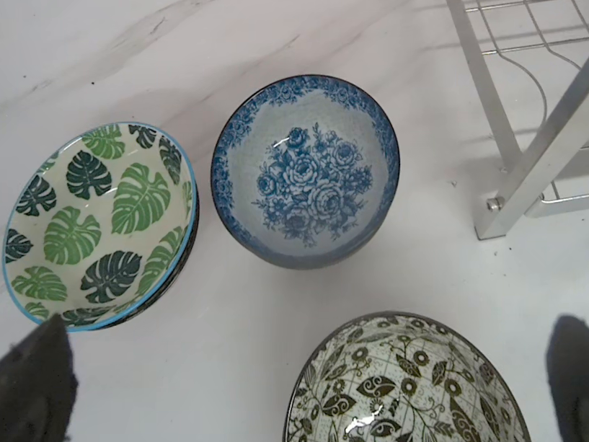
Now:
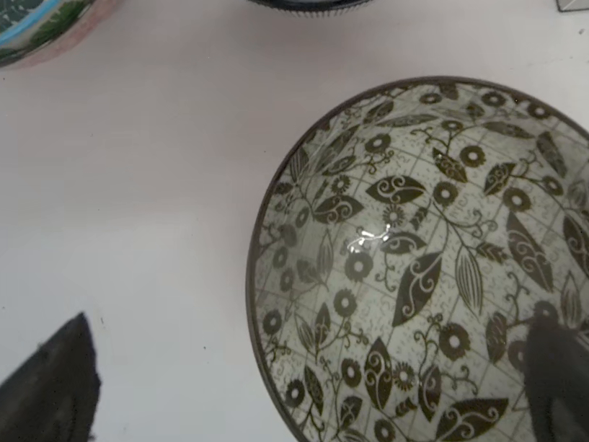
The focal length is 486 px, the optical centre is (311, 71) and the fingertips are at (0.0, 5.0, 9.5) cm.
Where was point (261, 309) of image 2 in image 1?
out of view
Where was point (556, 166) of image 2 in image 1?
[464, 362]
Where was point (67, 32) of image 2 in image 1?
[162, 294]
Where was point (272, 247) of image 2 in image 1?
[296, 435]
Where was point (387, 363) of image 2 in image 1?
out of view
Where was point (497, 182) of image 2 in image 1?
[439, 375]
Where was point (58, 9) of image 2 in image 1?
[157, 284]
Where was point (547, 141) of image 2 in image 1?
[453, 347]
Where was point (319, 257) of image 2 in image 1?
out of view
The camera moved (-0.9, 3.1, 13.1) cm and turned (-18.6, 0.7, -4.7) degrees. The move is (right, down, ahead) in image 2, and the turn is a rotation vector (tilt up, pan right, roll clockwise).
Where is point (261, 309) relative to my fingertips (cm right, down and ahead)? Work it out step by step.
Same point in image 1: out of view, so can't triangulate
Depth ≈ 14.5 cm
Right of the camera ≈ -1.5 cm
Down from the camera ≈ 6.7 cm
Offset = (right, down, depth) - fingertips = (-1.5, 6.7, 14.5) - (0.0, 5.0, 9.5) = (-1.5, 1.7, 5.0) cm
Would the fingertips close on that exact spot? no
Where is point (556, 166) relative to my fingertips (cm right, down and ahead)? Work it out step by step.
Same point in image 1: (464, 362)
Lens distortion: small
With the camera's turn undone = (464, 362) rotated by (18.6, -0.7, 4.7) degrees = (424, 186)
Disparity in x = 424 - 556 = -132 px
Pixels from centre = 424 - 311 = 113 px
Depth = (focal length * move right - pixels from centre * move ahead) / disparity = (486 * (-0.9) - 113 * 13.1) / (-132) = (-437.4 - 1480.3) / (-132) = -1917.7 / (-132) = 14.5 cm
Right of the camera = (x - centre x) * depth / focal length = (556 - 311) * 14.5 / 486 = 7.3 cm
Down from the camera = (y - centre y) * depth / focal length = (166 - 71) * 14.5 / 486 = 2.8 cm
Offset = (right, down, depth) - fingertips = (7.3, 2.8, 14.5) - (0.0, 5.0, 9.5) = (7.3, -2.2, 5.0) cm
Would the fingertips close on that exact spot? no
